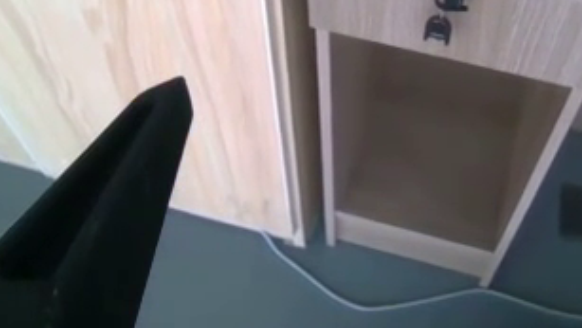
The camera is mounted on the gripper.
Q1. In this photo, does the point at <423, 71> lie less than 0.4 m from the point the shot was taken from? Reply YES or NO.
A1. NO

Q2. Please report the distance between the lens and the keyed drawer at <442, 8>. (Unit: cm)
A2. 50.7

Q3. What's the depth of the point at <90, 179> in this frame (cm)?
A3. 10.5

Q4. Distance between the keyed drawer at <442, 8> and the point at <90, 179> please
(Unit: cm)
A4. 45.2

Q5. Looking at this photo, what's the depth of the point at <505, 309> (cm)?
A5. 98.5

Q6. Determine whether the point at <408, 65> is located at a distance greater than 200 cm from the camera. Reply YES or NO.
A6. NO

